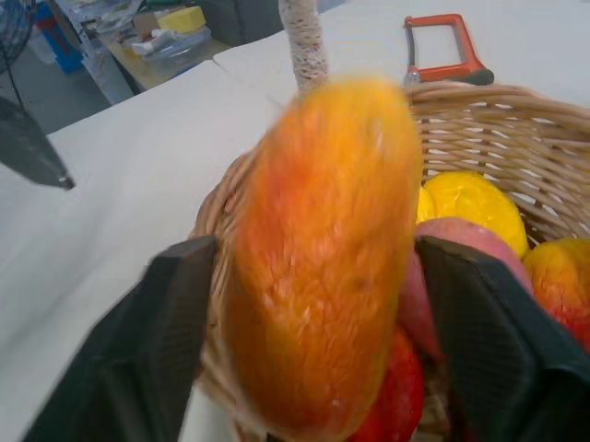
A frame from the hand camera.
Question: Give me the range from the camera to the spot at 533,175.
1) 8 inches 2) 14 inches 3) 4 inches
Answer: 1

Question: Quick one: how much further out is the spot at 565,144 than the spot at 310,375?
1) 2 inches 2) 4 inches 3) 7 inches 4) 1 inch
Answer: 2

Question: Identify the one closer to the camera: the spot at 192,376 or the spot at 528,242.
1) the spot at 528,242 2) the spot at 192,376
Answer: 2

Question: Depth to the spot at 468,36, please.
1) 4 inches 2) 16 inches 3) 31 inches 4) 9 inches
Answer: 2

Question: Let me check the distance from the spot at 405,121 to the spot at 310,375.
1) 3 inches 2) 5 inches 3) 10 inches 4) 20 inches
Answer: 1

